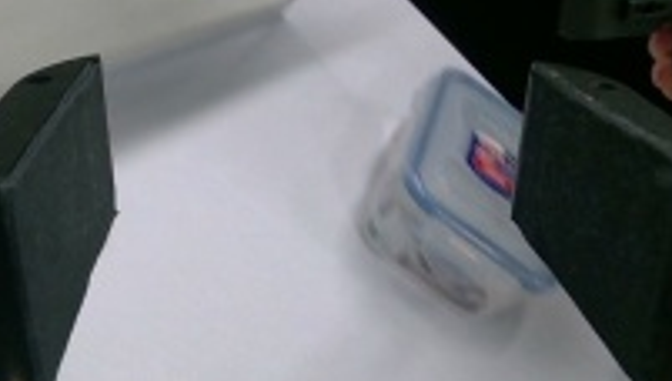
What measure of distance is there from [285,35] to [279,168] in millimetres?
110

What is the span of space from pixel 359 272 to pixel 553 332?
0.13 metres

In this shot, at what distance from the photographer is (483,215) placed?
1.144 ft

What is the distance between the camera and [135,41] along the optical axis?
0.34m

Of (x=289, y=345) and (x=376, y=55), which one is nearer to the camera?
(x=289, y=345)

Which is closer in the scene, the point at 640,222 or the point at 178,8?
the point at 640,222

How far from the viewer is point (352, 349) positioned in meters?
0.33

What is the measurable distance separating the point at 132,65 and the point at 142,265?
0.368ft

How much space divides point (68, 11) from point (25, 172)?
0.913ft

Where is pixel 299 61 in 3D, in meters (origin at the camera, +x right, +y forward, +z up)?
(-0.023, 0.432, 0.078)

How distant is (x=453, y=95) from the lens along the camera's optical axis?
0.40 metres

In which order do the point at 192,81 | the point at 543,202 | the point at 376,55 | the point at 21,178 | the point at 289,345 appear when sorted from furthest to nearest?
the point at 376,55, the point at 192,81, the point at 289,345, the point at 543,202, the point at 21,178

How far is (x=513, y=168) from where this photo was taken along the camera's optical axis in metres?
0.39

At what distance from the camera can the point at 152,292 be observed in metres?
0.29

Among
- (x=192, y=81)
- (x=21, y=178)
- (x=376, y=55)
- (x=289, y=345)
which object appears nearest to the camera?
(x=21, y=178)

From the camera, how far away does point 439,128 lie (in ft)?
1.22

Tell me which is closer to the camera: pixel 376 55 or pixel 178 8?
pixel 178 8

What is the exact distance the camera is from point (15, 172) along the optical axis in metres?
0.07

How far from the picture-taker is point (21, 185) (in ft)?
0.24

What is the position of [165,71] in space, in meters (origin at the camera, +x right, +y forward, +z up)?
(-0.087, 0.361, 0.061)

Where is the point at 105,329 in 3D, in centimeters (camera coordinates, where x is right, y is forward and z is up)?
(-8.5, 26.5, -5.1)

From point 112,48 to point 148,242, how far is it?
97 mm
